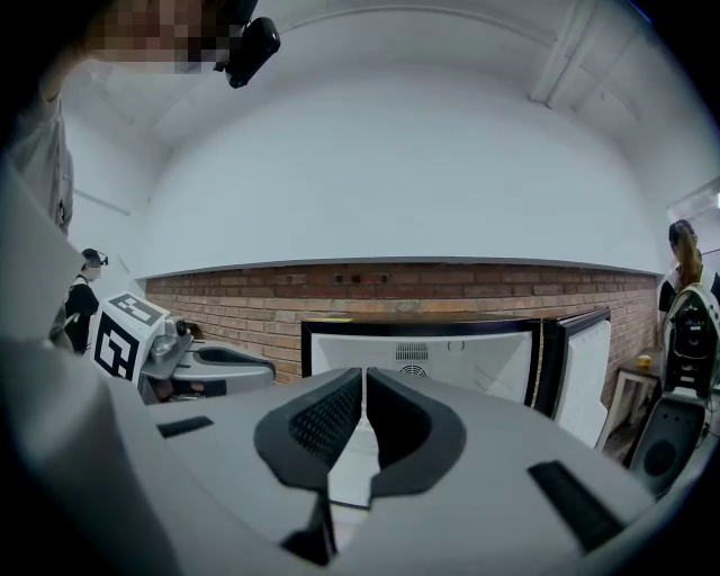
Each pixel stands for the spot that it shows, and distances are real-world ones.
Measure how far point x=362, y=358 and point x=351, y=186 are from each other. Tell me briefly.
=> About 612 mm.
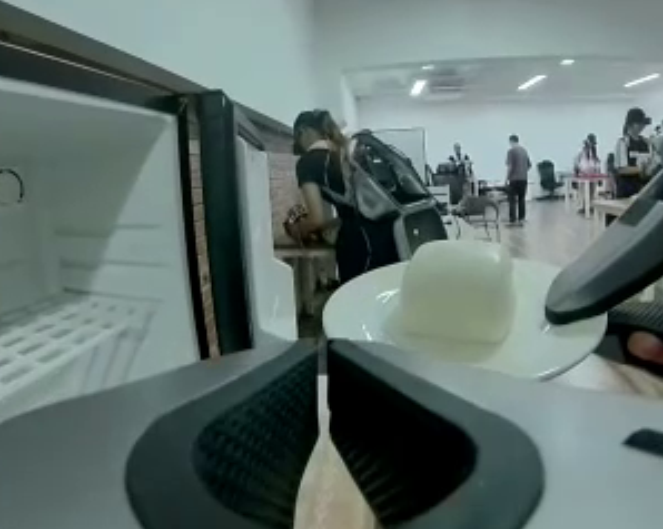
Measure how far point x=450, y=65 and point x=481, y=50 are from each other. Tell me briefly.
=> About 326 mm.
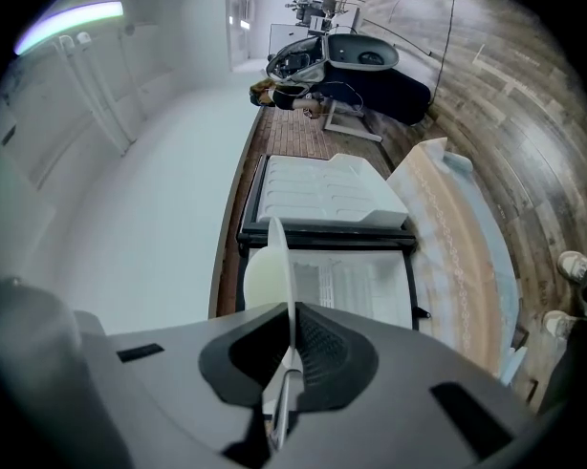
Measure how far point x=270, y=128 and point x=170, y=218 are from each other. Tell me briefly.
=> About 1218 mm.
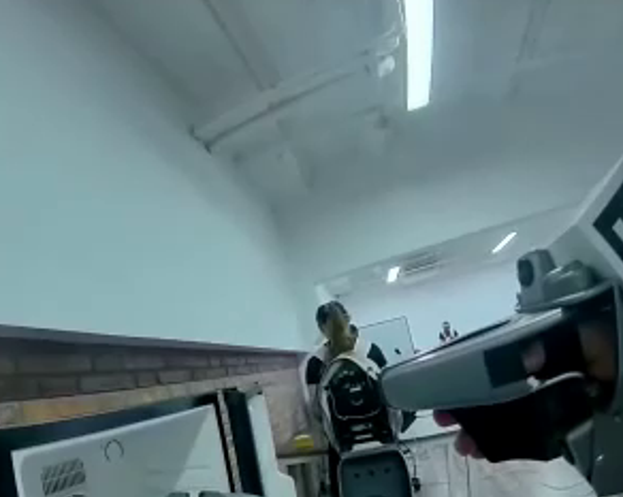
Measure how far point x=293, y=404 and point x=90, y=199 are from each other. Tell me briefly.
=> About 2284 mm.
